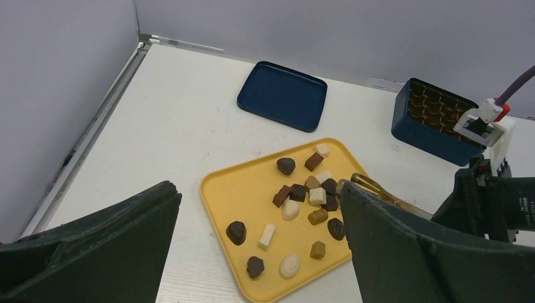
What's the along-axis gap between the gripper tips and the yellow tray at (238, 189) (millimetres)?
168 millimeters.

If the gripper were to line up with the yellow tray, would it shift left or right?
Left.

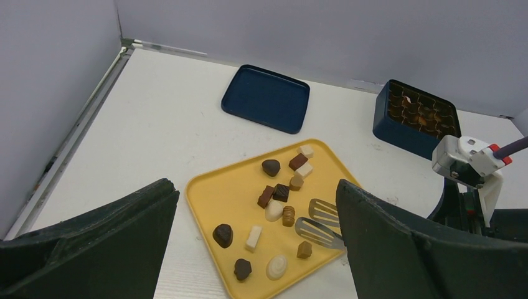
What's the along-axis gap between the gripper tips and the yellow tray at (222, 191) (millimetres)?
158 millimeters.

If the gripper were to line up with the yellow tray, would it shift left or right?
Left.

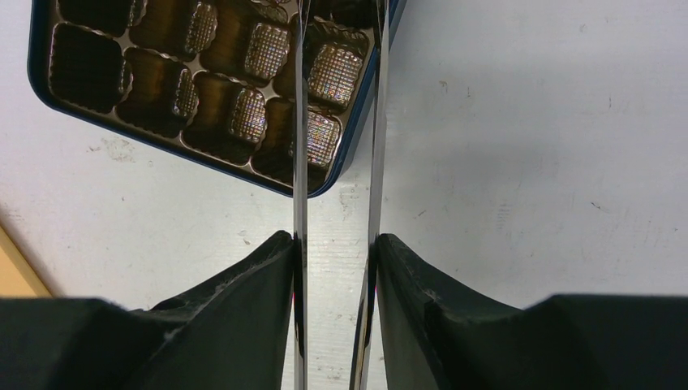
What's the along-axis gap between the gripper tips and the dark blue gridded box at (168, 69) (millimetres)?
126 millimeters.

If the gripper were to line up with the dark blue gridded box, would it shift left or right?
Left.

